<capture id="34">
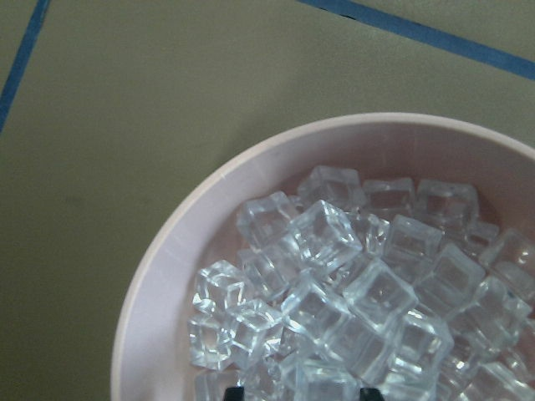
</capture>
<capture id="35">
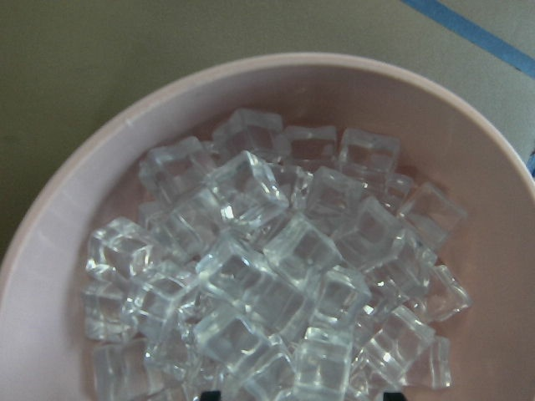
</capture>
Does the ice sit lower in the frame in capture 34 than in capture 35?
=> yes
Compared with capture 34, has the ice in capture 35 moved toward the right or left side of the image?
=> left
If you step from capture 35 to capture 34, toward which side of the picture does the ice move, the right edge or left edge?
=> right edge
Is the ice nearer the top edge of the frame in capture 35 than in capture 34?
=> yes
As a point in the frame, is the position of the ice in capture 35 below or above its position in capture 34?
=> above
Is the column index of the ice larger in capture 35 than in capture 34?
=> no
